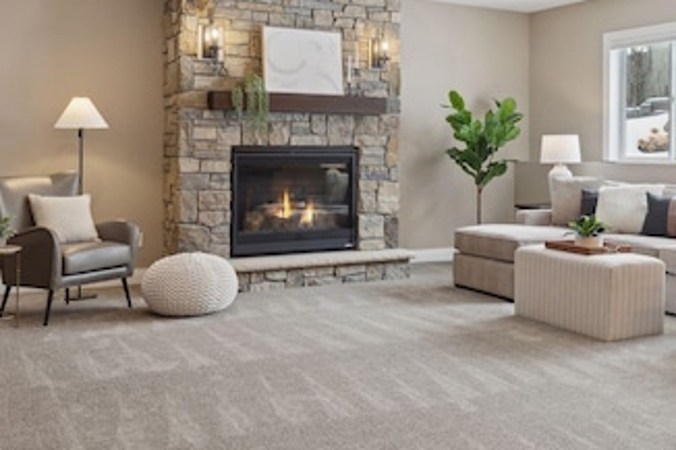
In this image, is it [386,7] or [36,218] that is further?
[386,7]

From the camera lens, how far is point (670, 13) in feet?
22.3

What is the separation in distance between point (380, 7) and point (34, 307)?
3.69 meters

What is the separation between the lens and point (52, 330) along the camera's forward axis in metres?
5.41

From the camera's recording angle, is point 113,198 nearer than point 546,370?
No

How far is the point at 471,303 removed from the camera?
600 centimetres

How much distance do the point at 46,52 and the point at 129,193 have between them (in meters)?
1.27

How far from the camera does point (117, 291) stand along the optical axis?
6800 millimetres

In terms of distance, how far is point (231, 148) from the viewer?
271 inches

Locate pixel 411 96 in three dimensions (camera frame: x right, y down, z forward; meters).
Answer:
(0.73, -1.26, 8.12)

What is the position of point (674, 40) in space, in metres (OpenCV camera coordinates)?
(2.91, -1.60, 6.86)

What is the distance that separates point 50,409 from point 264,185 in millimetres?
3588

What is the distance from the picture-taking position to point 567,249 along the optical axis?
527 cm

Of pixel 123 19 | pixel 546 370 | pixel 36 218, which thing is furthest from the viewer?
pixel 123 19

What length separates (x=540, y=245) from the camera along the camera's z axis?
5.77m

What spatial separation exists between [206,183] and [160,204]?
0.64m

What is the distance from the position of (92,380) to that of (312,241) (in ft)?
10.6

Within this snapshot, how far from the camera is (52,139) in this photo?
6.88 meters

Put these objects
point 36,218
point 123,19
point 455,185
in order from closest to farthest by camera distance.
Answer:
point 36,218 < point 123,19 < point 455,185

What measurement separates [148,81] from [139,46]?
0.96 ft

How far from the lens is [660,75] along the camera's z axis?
7.08 meters

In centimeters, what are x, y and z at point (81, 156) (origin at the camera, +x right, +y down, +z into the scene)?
(-199, -55, 689)

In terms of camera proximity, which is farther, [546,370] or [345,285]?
[345,285]
